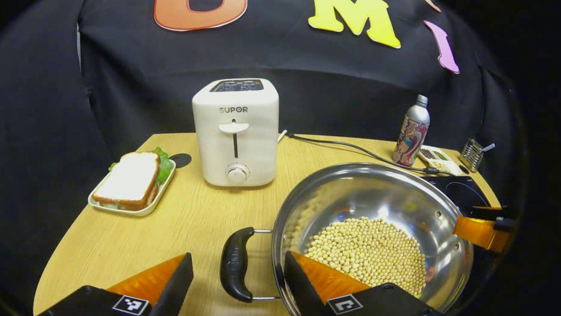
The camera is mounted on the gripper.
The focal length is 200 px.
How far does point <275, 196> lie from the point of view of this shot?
0.292 m
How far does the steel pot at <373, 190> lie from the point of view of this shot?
0.253 m
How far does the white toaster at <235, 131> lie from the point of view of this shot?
0.230 m
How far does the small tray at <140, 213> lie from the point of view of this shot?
0.207 m
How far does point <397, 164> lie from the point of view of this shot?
0.400 m
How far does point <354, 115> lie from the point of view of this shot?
0.606 m
